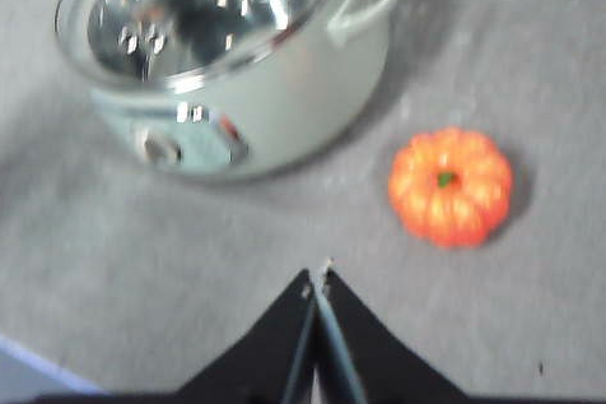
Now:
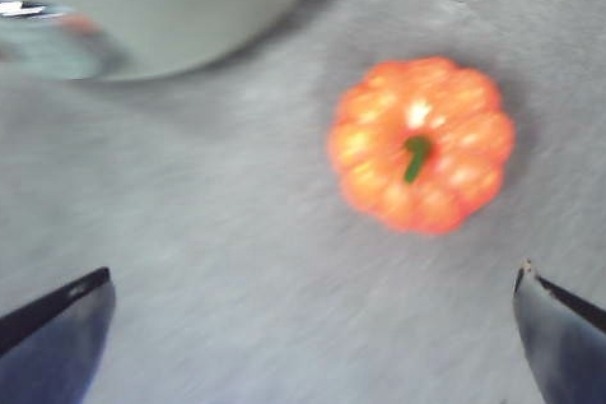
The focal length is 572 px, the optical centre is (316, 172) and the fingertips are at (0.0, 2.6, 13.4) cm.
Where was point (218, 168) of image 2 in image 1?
[308, 230]
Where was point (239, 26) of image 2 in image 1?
[320, 130]
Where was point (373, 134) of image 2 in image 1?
[416, 174]
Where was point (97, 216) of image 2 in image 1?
[225, 273]
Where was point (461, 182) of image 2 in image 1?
[480, 199]
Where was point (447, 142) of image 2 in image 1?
[465, 173]
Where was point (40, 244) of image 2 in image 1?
[182, 299]
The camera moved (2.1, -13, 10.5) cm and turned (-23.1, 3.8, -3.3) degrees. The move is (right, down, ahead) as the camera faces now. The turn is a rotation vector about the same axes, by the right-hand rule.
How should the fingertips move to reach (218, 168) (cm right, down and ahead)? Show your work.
Match in image 1: (308, 230)
Lens distortion: small
Corrected for the turn = (308, 230) rotated by (23.1, -3.8, 3.3) degrees = (272, -8)
Shift in y = -8 - 168 = -176 px
Pixels from centre = -8 - 172 = -180 px
Depth = (focal length * move down - pixels from centre * move ahead) / shift = (572 * (-13) - (-180) * 10.5) / (-176) = (-7436 - (-1890)) / (-176) = -5546 / (-176) = 31.5 cm
Right of the camera = (x - centre x) * depth / focal length = (218 - 316) * 31.5 / 572 = -5.4 cm
Down from the camera = (y - centre y) * depth / focal length = (168 - 172) * 31.5 / 572 = -0.2 cm
Offset = (right, down, depth) - fingertips = (-5.4, -0.2, 31.5) - (0.0, 2.6, 13.4) = (-5.4, -2.8, 18.1) cm
Between the fingers? no
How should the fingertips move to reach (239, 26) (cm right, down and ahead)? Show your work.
Match in image 1: (320, 130)
Lens distortion: small
Corrected for the turn = (320, 130) rotated by (23.1, -3.8, 3.3) degrees = (290, -124)
Shift in y = -124 - 26 = -150 px
Pixels from centre = -124 - 172 = -296 px
Depth = (focal length * move down - pixels from centre * move ahead) / shift = (572 * (-13) - (-296) * 10.5) / (-150) = (-7436 - (-3108)) / (-150) = -4328 / (-150) = 28.9 cm
Right of the camera = (x - centre x) * depth / focal length = (239 - 316) * 28.9 / 572 = -3.9 cm
Down from the camera = (y - centre y) * depth / focal length = (26 - 172) * 28.9 / 572 = -7.4 cm
Offset = (right, down, depth) - fingertips = (-3.9, -7.4, 28.9) - (0.0, 2.6, 13.4) = (-3.9, -10.0, 15.5) cm
Between the fingers? no
